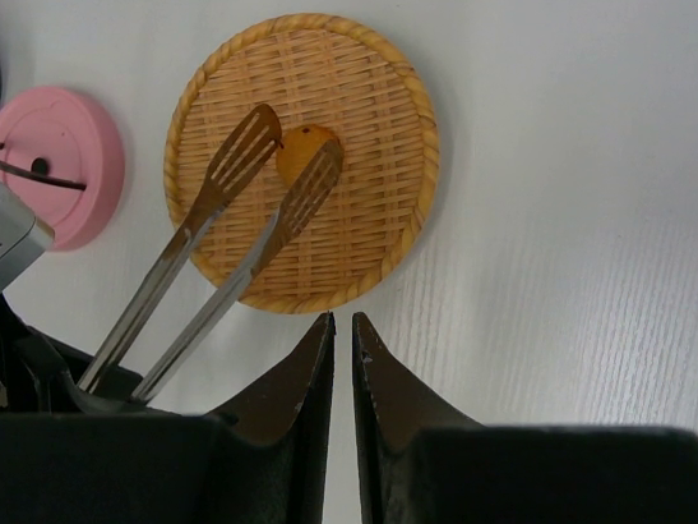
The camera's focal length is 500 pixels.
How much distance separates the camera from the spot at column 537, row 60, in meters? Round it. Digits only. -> 0.27
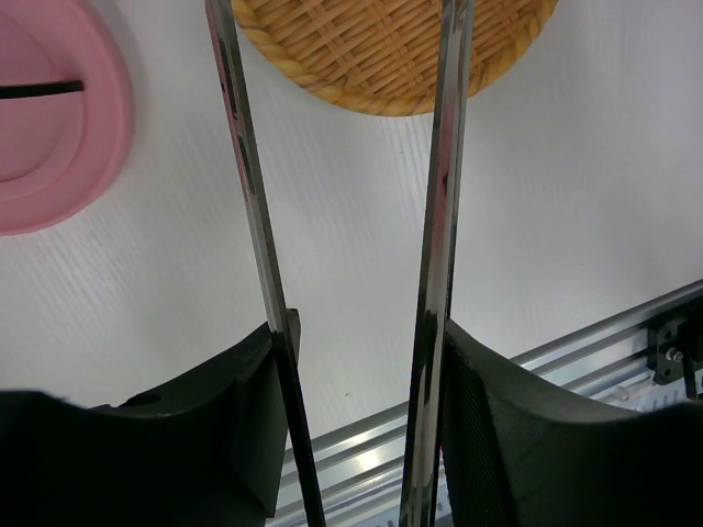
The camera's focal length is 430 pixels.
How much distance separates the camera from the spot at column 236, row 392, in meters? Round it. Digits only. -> 0.08
